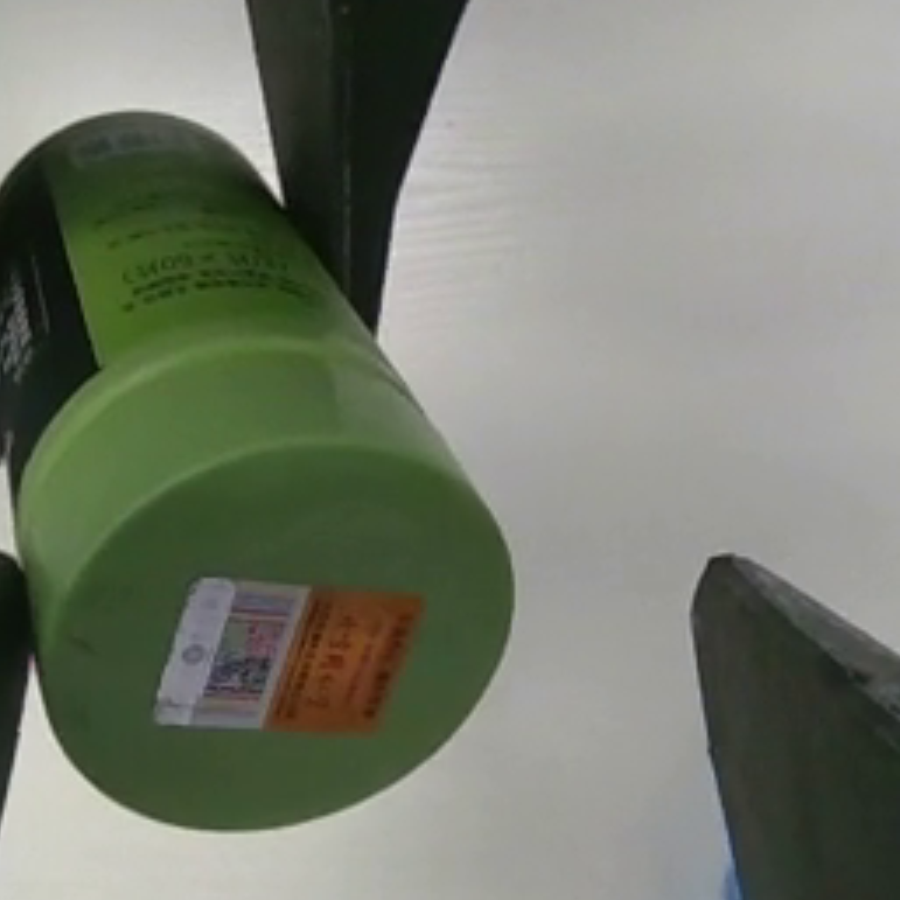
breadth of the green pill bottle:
44 mm
